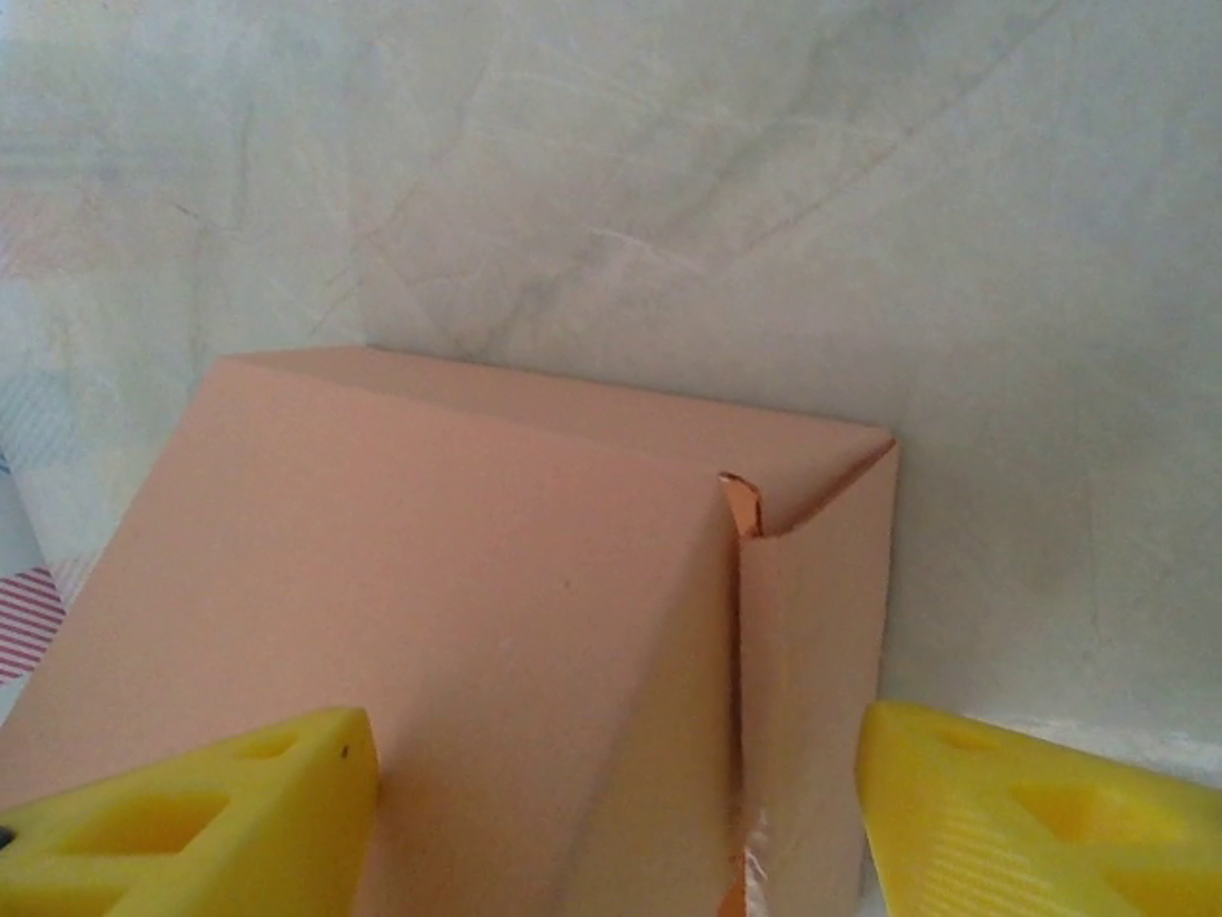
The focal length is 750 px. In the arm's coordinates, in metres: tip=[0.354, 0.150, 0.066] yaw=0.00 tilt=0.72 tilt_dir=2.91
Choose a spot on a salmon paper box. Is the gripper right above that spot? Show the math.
Salmon paper box: pixel (596, 602)
Spot straight below the gripper: (614, 744)
Gap right in the image ≈ -0.004 m
Gap up in the image ≈ 0.018 m
Image right, in the arm's axes = (cos(yaw), sin(yaw)) = (cos(0.00), sin(0.00)) = (1.000, 0.000)
Image up, in the arm's axes = (-sin(yaw), cos(yaw)) = (0.000, 1.000)
Move = gap right * image right + gap up * image up = -0.004 * (1.000, 0.000) + 0.018 * (0.000, 1.000) = (-0.004, 0.018) m
Target = tip + move = (0.354, 0.150) + (-0.004, 0.018) = (0.350, 0.168) m
Length of the move = sqrt((-0.004)^2 + 0.018^2) = 0.018 m
Lined up (within 0.02 m)? 0.018 < 0.02, so yes
